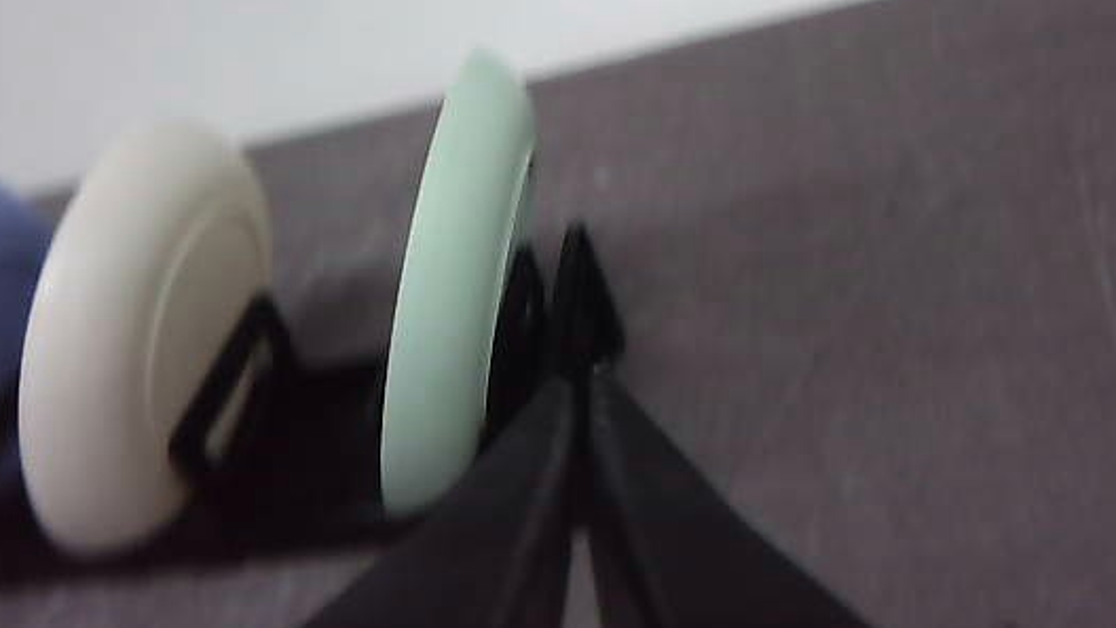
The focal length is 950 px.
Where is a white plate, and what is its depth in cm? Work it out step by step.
Pixel: (163, 242)
Edges: (54, 539), (211, 133)
Size in the image = sqrt((211 - 54)**2 + (539 - 133)**2) = 435 px
Real size ~ 17.7 cm
Depth = focal length * real size / size in the image = 950 * 17.7 / 435 = 38.7 cm
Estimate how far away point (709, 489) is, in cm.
9.4
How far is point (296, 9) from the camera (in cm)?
80.1
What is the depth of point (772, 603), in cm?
7.4
